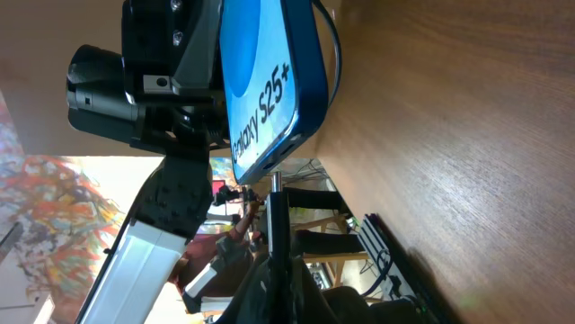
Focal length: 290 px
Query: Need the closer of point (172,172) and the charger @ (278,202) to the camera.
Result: Pretty sure it's the charger @ (278,202).
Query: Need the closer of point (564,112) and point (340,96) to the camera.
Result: Pretty sure it's point (564,112).
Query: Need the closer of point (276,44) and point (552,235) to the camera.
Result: Pretty sure it's point (276,44).
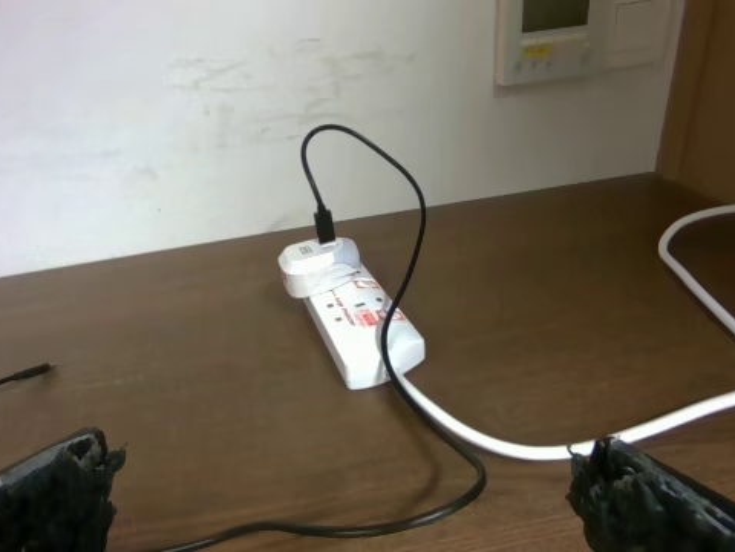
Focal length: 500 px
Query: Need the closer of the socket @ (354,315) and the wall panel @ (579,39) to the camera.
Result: Pretty sure it's the socket.
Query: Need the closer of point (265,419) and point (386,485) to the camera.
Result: Pretty sure it's point (386,485).
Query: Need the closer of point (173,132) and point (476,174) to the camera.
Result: Pretty sure it's point (173,132).
